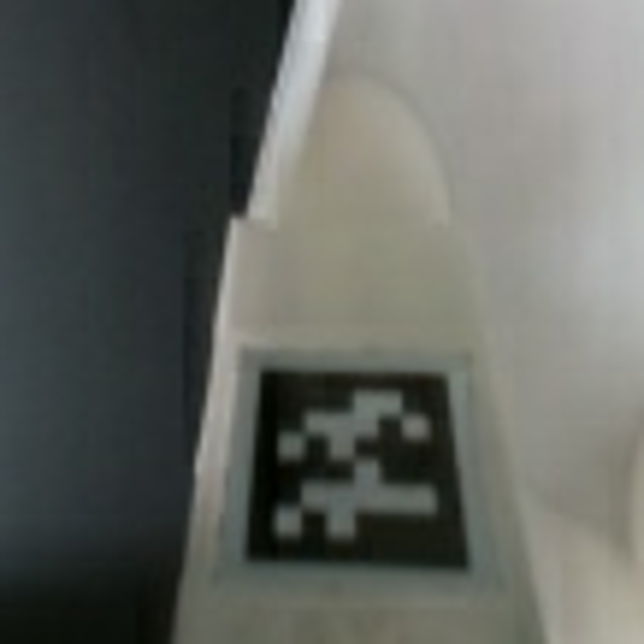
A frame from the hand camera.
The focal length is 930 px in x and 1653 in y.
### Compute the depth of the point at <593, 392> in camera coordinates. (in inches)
6.3 in

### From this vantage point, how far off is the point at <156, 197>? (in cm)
15.6 cm

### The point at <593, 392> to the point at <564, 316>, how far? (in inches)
0.4 in

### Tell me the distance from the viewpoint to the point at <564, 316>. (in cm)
15.7 cm

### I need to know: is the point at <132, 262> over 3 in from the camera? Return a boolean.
True

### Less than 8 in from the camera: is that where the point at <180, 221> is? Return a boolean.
True

